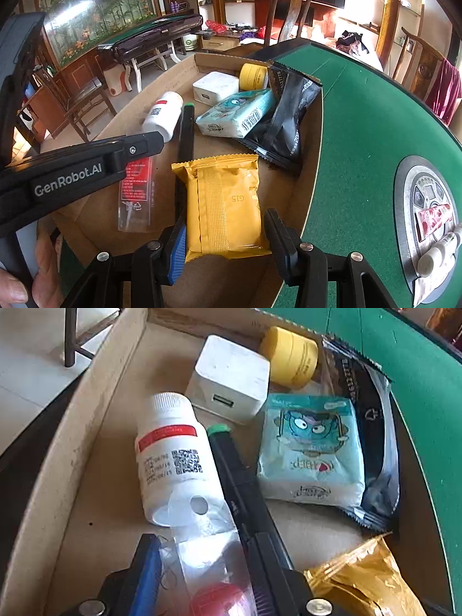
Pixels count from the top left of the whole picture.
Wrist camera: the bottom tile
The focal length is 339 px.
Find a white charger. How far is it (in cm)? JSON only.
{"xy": [229, 380], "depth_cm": 18.9}
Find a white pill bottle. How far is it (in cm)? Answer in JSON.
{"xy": [171, 457], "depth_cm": 13.5}
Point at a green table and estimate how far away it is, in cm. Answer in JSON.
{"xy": [454, 416], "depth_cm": 33.6}
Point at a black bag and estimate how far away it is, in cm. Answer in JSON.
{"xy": [372, 427], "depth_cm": 18.3}
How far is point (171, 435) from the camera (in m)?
0.140
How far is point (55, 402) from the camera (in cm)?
18.9
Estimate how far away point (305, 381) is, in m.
0.223
